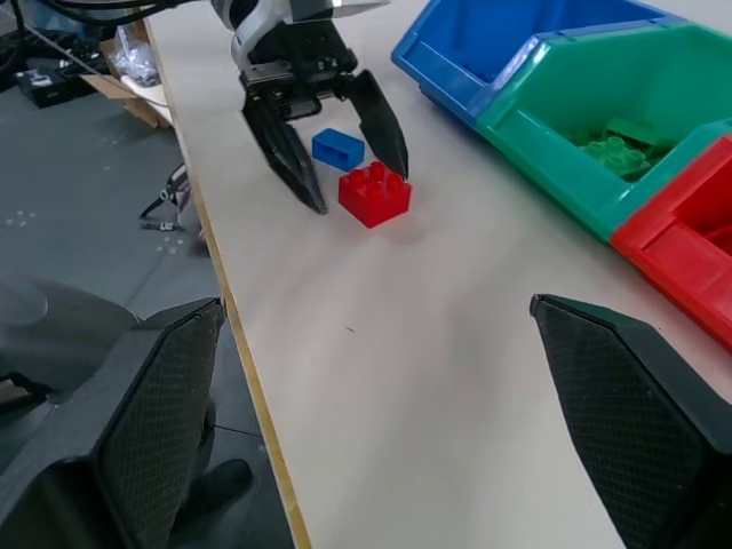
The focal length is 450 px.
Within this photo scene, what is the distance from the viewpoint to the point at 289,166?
10.22 inches

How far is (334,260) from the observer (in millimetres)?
259

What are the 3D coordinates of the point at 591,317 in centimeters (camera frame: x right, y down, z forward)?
(4.3, 0.8, 8.2)

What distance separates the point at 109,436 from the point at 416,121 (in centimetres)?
34.4

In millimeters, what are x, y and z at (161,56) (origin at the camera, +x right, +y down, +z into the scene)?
(-192, -211, 442)

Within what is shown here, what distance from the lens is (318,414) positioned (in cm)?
19.5

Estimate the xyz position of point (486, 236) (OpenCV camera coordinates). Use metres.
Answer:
(0.078, -0.021, 0.273)

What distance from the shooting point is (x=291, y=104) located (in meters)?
0.279

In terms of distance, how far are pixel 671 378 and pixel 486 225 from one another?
0.727ft

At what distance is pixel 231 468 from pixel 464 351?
2.585ft

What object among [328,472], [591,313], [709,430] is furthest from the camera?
[328,472]

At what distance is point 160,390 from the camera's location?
7.0 centimetres

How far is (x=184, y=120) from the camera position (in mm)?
361

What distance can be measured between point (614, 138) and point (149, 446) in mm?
305

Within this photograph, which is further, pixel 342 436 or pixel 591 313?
pixel 342 436

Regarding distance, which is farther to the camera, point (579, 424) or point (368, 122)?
point (368, 122)

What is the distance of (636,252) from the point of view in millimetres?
232

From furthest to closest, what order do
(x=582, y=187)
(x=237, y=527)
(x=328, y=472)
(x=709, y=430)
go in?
1. (x=237, y=527)
2. (x=582, y=187)
3. (x=328, y=472)
4. (x=709, y=430)

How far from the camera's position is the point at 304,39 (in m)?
0.266

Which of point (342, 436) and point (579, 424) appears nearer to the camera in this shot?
point (579, 424)

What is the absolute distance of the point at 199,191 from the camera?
300 mm

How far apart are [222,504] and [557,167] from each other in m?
0.854

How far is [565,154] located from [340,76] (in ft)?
0.476
